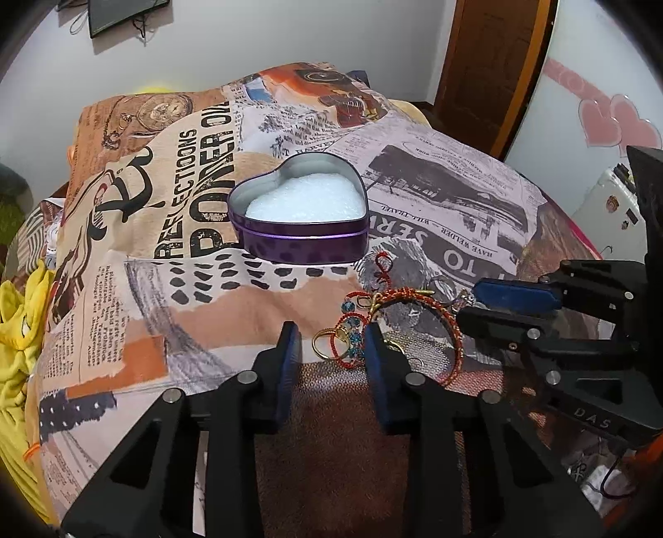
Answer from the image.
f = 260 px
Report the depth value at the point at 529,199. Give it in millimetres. It's 232 mm away.
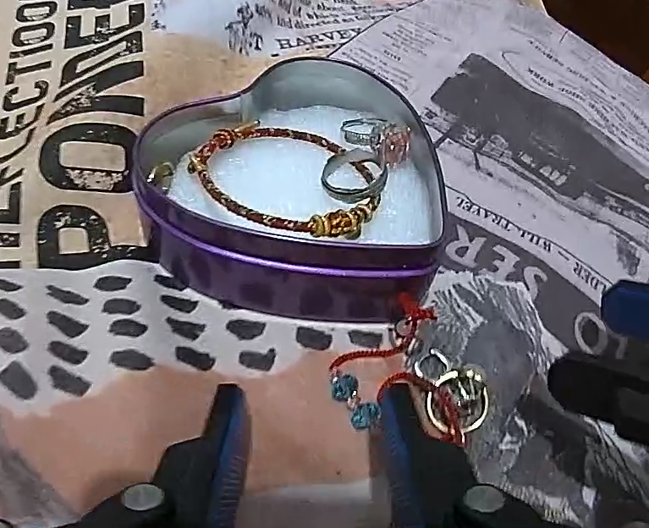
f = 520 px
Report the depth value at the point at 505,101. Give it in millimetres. It's 239 mm away.
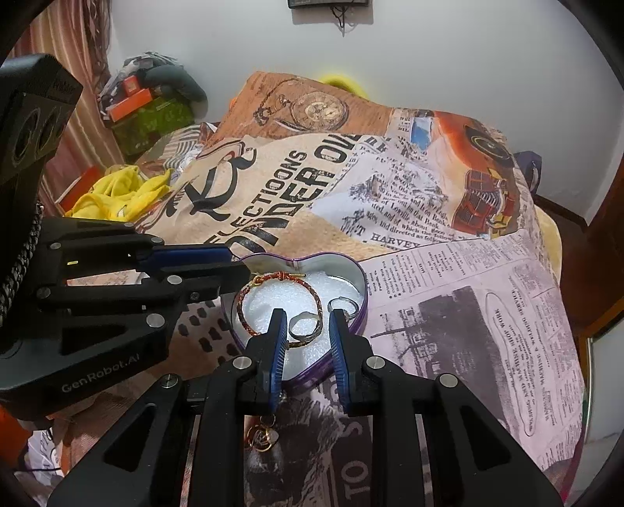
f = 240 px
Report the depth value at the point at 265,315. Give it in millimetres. It's 154 mm away.
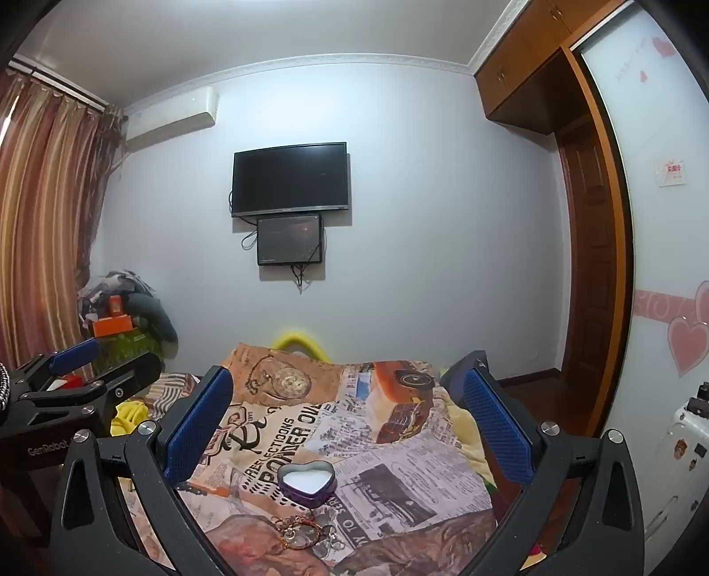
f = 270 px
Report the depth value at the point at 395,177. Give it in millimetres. It's 1591 mm away.
